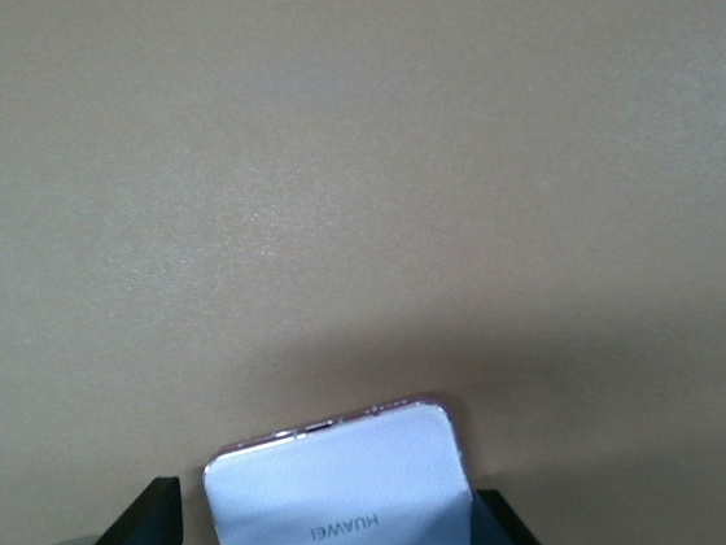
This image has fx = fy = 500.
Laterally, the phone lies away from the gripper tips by 0.003 metres to the right.
